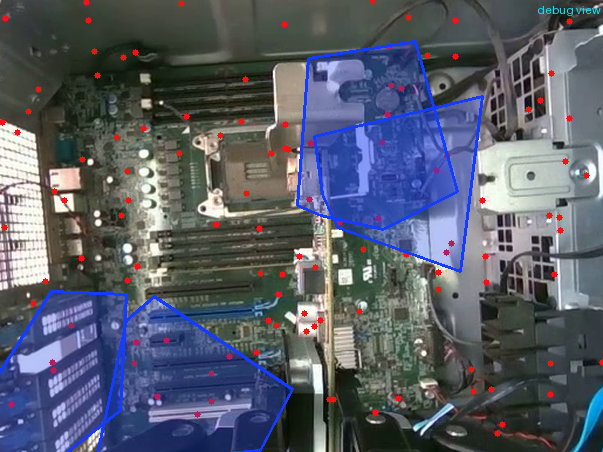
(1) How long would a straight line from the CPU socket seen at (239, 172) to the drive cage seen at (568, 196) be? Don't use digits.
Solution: twenty-five centimetres
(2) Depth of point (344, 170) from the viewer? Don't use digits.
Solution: thirty-nine centimetres
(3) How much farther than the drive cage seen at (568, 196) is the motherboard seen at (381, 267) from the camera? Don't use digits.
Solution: seven centimetres
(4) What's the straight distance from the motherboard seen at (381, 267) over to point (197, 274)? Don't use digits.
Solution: sixteen centimetres
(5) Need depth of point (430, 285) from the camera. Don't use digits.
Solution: thirty-nine centimetres
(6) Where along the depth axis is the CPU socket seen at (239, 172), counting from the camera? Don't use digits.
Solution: thirty-nine centimetres
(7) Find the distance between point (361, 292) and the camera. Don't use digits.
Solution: thirty-nine centimetres
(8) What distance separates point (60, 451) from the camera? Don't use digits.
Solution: twenty-nine centimetres
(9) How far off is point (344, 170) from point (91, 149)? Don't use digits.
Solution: twenty-one centimetres
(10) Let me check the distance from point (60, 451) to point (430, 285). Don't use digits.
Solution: thirty centimetres
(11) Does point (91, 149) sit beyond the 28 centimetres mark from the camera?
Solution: yes
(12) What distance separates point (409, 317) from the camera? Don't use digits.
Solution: forty centimetres
